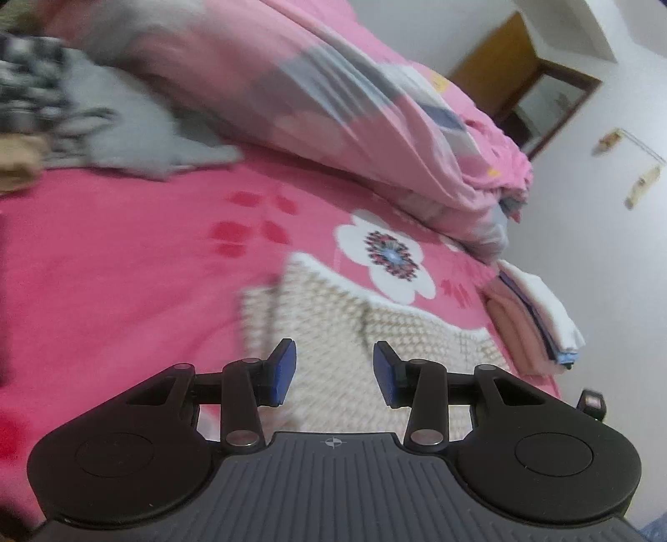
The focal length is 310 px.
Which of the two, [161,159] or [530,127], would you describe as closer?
[161,159]

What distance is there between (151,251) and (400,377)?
0.249 meters

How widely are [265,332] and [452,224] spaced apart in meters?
0.670

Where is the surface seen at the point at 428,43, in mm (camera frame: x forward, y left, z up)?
(1733, -678, 1668)

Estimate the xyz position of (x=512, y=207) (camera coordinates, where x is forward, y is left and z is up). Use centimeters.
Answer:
(95.6, -62.5, 23.5)

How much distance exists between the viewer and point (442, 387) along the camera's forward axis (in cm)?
7.9

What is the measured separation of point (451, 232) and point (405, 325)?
0.562 meters

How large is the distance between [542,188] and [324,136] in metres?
1.822

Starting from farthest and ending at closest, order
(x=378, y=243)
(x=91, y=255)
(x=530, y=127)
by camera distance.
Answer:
(x=530, y=127), (x=378, y=243), (x=91, y=255)

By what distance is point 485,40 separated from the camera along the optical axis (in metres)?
1.632

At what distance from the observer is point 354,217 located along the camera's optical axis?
56.5 cm

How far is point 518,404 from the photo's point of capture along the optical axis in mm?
69

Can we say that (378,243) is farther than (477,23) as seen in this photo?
No

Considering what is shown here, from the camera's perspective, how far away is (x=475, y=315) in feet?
2.087

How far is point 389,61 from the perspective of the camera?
1.369 ft

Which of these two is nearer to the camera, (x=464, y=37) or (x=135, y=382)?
(x=135, y=382)

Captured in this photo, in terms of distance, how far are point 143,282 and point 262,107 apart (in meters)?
0.302

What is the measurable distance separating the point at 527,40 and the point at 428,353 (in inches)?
105.77

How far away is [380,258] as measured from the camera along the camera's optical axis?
525 millimetres

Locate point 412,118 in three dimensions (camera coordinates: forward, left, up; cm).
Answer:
(44.7, -12.4, 25.0)

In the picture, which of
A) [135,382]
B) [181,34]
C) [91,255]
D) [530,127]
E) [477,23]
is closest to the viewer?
[135,382]

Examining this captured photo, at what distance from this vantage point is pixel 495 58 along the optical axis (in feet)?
5.633

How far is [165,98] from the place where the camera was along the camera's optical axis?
363 millimetres
